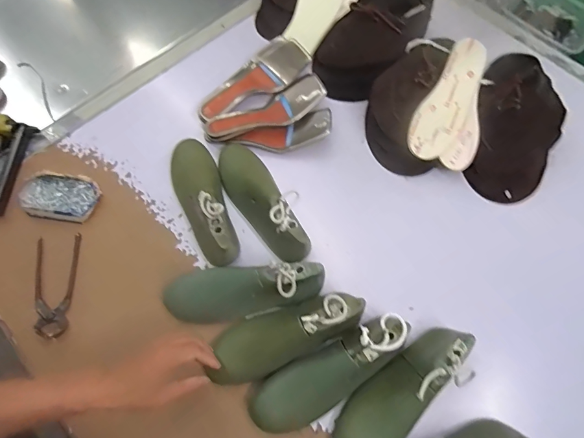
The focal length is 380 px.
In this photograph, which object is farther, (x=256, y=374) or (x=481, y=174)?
(x=481, y=174)

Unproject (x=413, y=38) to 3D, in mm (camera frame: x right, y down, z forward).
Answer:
(227, -343, 754)

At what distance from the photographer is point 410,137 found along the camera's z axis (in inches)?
27.17

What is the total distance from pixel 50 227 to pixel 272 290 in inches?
15.93

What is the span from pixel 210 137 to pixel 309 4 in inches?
13.82

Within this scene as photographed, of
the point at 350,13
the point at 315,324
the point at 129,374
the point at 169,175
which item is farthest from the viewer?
the point at 350,13

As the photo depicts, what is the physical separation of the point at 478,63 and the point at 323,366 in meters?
0.603

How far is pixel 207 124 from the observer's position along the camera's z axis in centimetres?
71.8

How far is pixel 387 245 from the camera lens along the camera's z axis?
2.242 feet

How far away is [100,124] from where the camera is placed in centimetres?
73.2

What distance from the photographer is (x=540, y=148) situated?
716 millimetres

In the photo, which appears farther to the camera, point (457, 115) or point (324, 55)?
point (324, 55)

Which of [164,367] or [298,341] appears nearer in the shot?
[164,367]

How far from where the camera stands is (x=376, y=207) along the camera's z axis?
71.2 centimetres

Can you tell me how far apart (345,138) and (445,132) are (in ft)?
0.564

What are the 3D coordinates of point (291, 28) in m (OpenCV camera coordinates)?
(-0.003, -0.388, 0.787)

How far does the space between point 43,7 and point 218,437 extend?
0.984 meters

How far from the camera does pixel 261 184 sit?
28.09 inches

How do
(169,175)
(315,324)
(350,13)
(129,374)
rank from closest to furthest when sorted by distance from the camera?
(129,374) → (315,324) → (169,175) → (350,13)

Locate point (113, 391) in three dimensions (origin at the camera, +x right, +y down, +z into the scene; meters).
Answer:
(-0.203, 0.197, 0.421)

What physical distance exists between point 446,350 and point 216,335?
32.9 cm

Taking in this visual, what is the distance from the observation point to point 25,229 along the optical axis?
626 millimetres

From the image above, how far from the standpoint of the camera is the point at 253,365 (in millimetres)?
559
